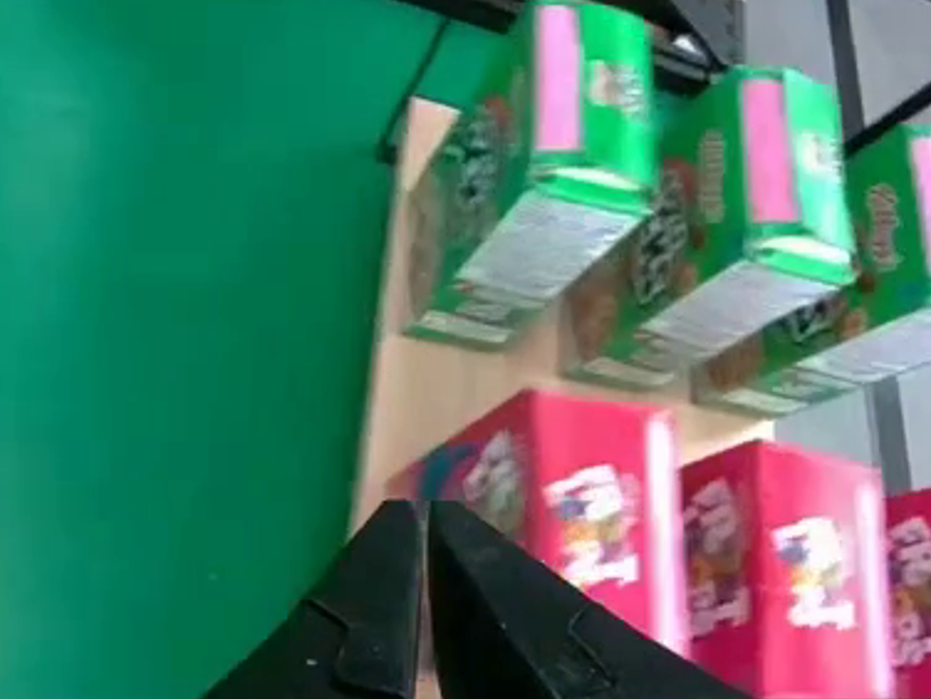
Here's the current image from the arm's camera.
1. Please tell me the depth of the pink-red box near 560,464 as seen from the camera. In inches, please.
7.8 in
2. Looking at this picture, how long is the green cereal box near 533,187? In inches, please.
5.1 in
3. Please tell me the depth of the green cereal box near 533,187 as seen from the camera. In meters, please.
0.227 m
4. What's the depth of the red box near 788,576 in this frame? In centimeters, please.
20.8 cm
